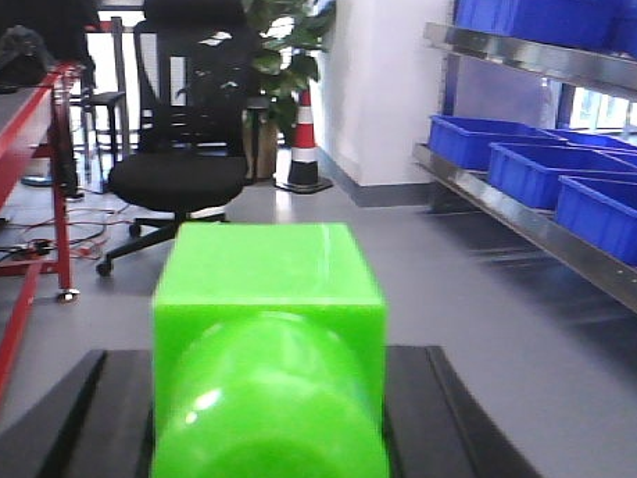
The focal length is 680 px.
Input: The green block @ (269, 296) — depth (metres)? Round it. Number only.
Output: 0.09
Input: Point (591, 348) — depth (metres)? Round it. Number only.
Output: 2.22
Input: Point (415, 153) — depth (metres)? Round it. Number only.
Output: 3.03
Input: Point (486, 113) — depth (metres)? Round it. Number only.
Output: 3.20
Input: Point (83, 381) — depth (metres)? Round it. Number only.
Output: 0.10
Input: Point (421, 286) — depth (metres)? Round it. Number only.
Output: 2.53
